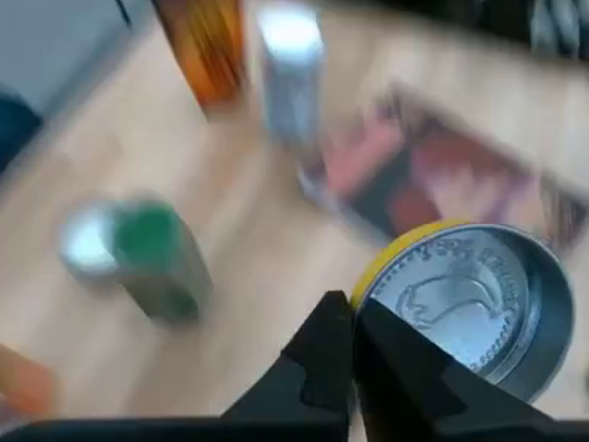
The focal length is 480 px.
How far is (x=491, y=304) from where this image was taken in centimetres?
12.3

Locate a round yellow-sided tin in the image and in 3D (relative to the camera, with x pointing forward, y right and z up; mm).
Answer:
(469, 303), at (120, 45, -21)

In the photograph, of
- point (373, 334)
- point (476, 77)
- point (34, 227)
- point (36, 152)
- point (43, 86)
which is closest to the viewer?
point (373, 334)

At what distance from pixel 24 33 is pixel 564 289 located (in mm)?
1918

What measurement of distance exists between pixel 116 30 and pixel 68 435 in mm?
1832

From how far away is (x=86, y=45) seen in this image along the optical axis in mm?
1605

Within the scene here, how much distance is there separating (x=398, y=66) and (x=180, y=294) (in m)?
0.34

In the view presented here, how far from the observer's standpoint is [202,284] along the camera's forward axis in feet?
1.15

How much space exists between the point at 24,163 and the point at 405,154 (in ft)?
1.14

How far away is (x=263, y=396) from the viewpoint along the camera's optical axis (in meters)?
0.06

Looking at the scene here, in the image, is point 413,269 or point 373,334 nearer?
point 373,334

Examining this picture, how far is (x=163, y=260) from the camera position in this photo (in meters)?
0.28

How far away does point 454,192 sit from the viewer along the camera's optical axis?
418 millimetres

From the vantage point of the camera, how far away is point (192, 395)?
0.34m

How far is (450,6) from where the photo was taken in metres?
0.52

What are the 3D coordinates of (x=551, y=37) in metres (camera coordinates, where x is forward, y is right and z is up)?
(0.501, 0.271, 0.193)

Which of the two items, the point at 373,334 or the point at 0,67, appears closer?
the point at 373,334

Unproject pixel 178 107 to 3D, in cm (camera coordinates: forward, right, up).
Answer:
(47.6, -11.3, 11.1)
